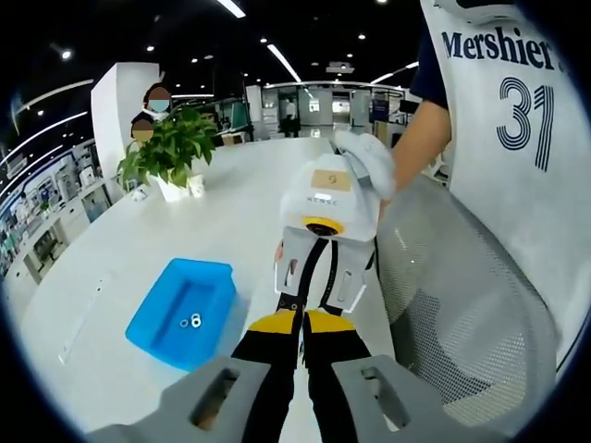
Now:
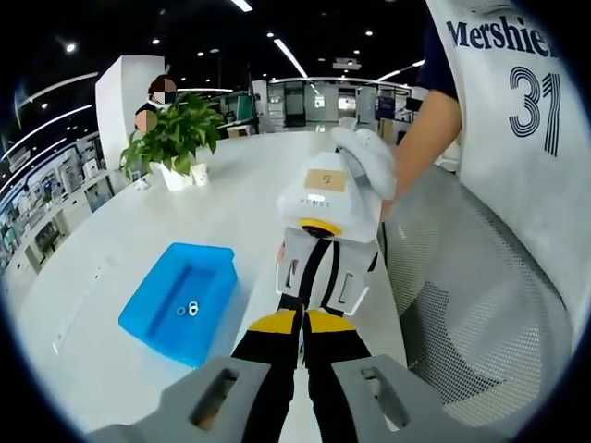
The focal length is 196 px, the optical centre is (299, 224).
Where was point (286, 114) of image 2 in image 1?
[280, 119]
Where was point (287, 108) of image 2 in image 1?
[281, 113]
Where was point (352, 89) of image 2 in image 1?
[346, 92]
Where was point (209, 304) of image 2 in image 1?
[211, 317]
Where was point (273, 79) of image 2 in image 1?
[267, 85]
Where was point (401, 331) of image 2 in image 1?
[393, 338]
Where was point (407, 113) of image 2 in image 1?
[401, 115]
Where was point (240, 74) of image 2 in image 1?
[235, 81]
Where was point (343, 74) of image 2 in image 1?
[337, 78]
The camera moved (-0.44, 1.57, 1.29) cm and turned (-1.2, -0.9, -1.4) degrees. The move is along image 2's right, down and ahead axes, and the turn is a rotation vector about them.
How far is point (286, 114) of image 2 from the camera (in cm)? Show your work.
Match in image 1: (280, 119)
Lens distortion: too large to triangulate
Estimated depth ≈ 526.5 cm
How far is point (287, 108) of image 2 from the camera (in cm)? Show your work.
Match in image 1: (281, 113)
Lens distortion: too large to triangulate
Estimated depth ≈ 516.5 cm
